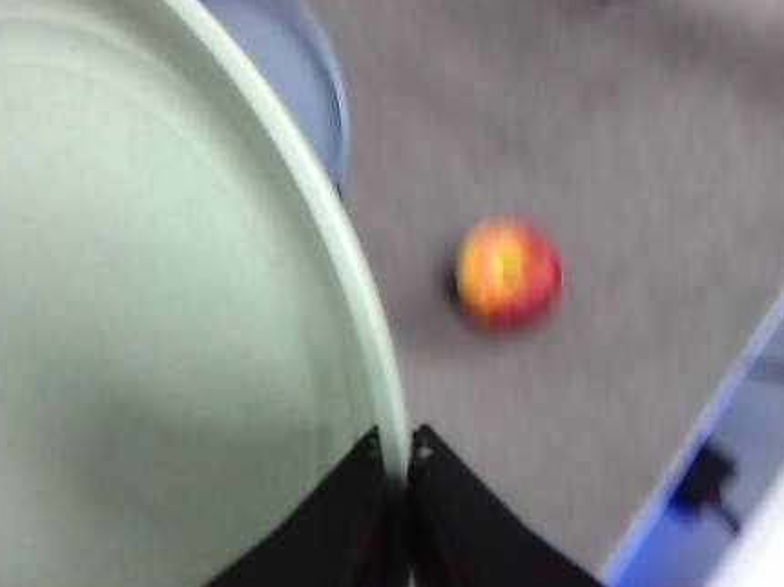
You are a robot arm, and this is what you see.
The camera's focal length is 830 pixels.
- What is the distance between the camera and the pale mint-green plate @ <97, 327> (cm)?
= 16.1
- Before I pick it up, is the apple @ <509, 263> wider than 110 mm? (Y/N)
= N.
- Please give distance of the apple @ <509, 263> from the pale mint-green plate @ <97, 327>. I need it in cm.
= 45.1
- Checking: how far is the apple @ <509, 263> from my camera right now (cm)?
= 59.0
